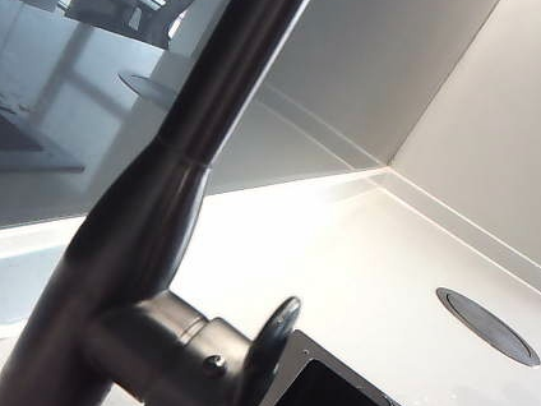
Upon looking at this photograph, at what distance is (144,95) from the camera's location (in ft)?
1.077

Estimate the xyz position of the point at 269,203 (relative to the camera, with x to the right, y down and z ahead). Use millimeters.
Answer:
(-1, 1, 616)

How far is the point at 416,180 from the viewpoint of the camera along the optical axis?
1.337 metres

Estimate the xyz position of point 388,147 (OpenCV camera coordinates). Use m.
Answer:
(0.243, -0.114, 1.180)

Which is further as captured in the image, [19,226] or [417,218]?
[417,218]

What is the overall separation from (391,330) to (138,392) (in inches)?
16.74

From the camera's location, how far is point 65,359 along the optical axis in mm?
217

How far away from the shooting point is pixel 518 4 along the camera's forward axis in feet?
4.059

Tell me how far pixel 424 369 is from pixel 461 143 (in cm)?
85.6

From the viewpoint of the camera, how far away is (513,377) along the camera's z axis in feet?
2.194

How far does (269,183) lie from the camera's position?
65.6cm

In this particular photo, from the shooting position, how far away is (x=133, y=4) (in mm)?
277

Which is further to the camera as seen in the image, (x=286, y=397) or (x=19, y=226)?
(x=286, y=397)

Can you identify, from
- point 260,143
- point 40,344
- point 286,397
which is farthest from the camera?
point 260,143

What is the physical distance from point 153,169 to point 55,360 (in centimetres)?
8.1

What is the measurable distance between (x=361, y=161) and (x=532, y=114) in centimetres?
46.4

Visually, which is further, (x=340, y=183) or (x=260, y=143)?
(x=340, y=183)

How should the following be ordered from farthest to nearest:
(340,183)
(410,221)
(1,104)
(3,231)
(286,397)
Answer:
(410,221) > (340,183) > (286,397) > (3,231) > (1,104)

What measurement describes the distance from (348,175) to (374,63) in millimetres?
269

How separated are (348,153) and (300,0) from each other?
74.6 centimetres

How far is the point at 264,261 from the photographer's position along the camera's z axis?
0.574 metres

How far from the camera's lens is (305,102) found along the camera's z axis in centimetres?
62.0

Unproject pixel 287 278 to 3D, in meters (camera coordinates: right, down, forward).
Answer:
(0.017, 0.074, 0.564)
